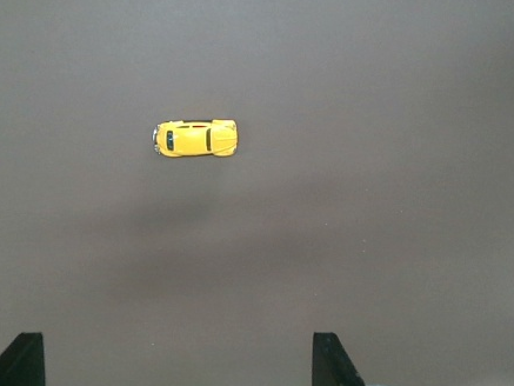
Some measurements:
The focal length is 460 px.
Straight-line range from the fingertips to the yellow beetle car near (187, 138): 431 mm.
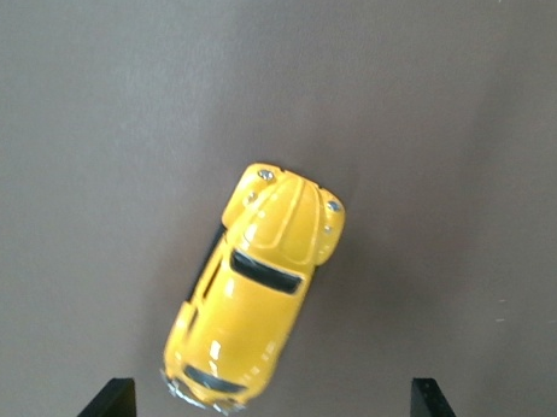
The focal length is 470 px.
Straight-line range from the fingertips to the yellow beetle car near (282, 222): 60 mm.
